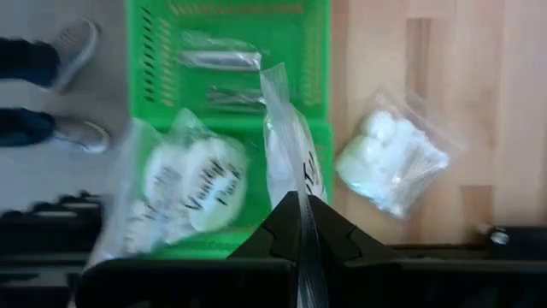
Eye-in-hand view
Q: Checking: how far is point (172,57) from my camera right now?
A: 256 millimeters.
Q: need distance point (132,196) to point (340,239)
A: 168 millimeters.
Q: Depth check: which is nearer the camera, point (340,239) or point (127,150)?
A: Point (340,239).
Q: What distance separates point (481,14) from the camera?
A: 252 millimeters.
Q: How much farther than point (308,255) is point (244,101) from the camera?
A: 168 millimeters.
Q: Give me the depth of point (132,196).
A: 190 millimeters.
